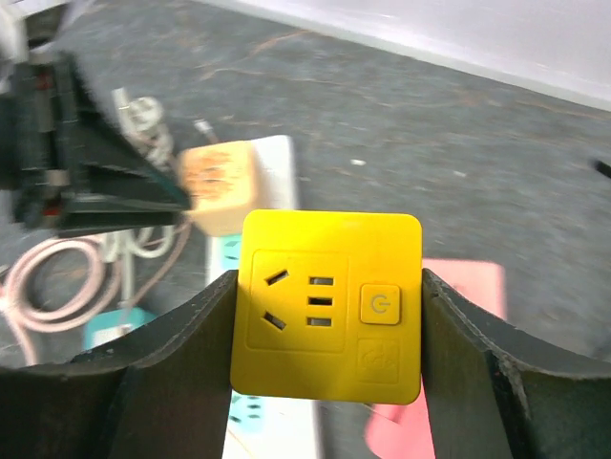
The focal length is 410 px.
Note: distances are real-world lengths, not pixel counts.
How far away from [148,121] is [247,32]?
19.1 centimetres

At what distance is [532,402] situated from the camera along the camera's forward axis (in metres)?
0.06

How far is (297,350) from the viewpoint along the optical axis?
0.404 ft

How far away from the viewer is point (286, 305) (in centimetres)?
12.6

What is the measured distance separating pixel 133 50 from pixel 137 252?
30.0 centimetres

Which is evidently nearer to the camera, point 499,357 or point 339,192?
point 499,357

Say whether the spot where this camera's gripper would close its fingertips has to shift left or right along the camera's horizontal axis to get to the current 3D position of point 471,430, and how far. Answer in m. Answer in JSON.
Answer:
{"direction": "right", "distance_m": 0.026}

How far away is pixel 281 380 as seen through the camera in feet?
0.40

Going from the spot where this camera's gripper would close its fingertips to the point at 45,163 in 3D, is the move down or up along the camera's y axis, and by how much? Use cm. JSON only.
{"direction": "up", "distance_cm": 5.4}

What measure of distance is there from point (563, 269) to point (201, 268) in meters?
0.31

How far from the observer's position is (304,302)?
0.13m

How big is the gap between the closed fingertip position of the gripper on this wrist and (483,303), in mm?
168

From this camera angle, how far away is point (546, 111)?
39.3 centimetres

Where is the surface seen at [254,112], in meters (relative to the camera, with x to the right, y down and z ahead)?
(-0.055, -0.128, 0.457)

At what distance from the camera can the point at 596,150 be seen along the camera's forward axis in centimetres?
36.6

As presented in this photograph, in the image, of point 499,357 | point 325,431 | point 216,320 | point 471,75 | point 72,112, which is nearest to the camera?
point 499,357

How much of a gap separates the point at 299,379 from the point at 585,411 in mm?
85

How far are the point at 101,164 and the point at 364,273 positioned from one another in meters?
0.21

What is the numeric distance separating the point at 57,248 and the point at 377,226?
0.38 meters

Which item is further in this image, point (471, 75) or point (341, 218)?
point (471, 75)

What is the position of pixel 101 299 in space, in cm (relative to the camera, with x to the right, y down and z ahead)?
(-18.6, 6.4, 38.9)

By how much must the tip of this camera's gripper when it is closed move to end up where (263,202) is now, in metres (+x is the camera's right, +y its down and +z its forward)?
(-0.042, -0.039, 0.191)

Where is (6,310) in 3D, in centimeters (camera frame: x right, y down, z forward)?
(-26.3, 7.1, 37.9)

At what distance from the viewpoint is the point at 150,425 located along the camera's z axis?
73 mm

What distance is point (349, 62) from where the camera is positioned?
465 millimetres

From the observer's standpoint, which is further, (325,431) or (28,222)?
(325,431)

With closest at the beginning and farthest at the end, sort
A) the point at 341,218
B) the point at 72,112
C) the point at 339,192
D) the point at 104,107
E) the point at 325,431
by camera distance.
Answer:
the point at 341,218 < the point at 72,112 < the point at 325,431 < the point at 339,192 < the point at 104,107
